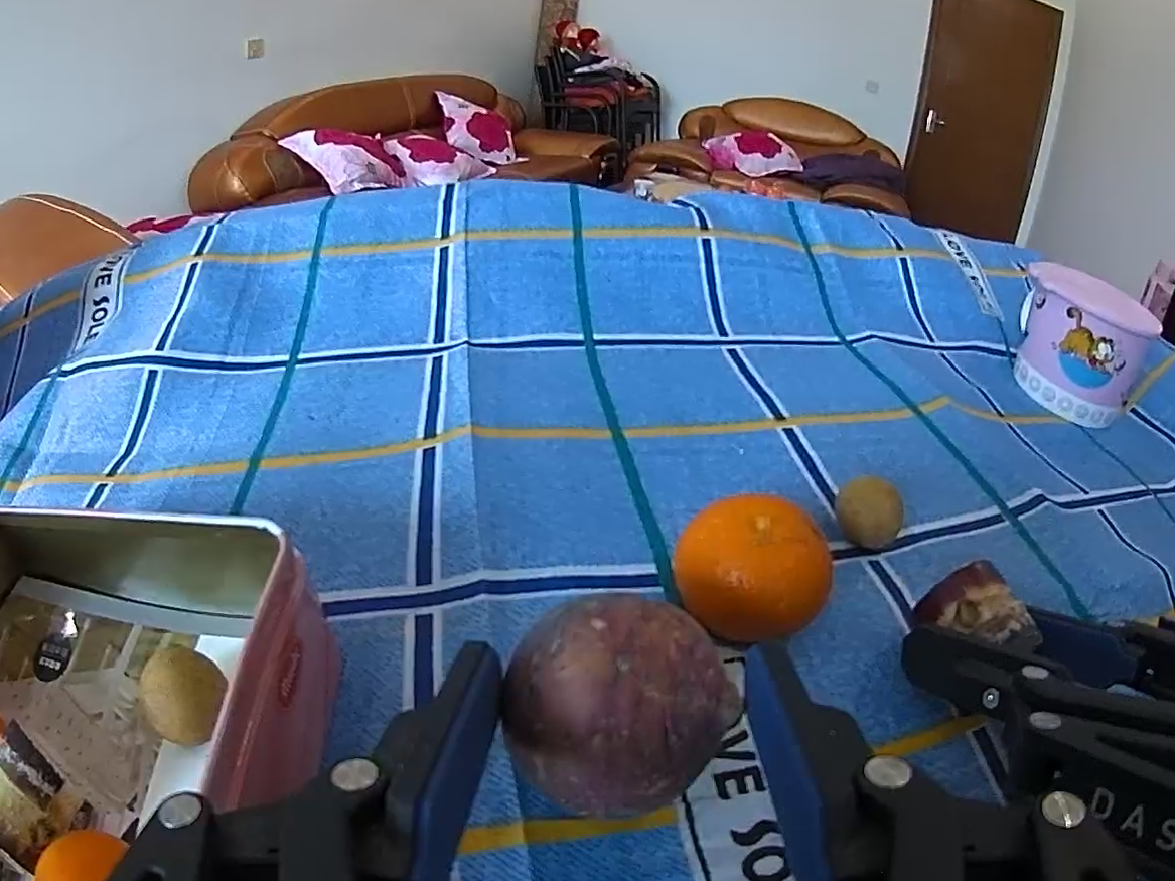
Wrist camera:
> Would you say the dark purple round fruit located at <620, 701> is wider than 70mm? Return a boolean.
false
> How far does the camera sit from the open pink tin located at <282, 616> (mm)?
roughly 121mm
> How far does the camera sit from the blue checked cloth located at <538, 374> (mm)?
roughly 282mm
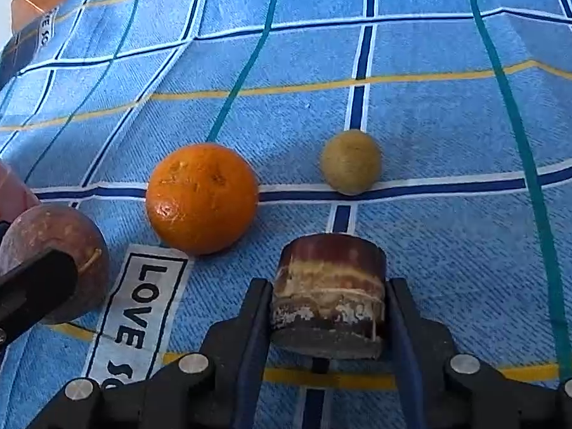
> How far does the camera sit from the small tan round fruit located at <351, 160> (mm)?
roughly 151mm
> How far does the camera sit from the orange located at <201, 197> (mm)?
roughly 136mm
